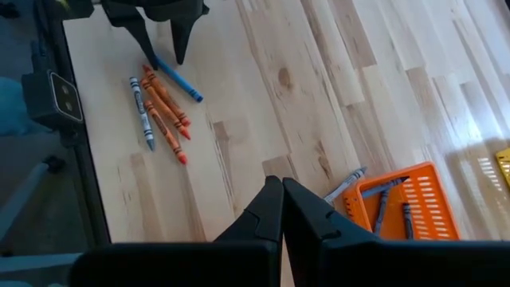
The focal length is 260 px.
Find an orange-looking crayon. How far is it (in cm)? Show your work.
Pixel: (147, 104)
Edge pixels: (145, 100), (186, 163)
Apparent size = √((186 − 145)² + (163 − 100)²) = 75 px
True size ≈ 8.8 cm
Depth = focal length × true size / apparent size = 260 × 8.8 / 75 = 30.5 cm
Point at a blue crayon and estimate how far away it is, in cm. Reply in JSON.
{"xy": [170, 72], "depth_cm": 31.9}
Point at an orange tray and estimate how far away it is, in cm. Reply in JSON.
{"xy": [420, 191], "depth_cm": 33.0}
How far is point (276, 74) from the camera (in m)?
0.354
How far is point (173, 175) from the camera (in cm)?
30.1
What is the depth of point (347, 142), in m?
0.356
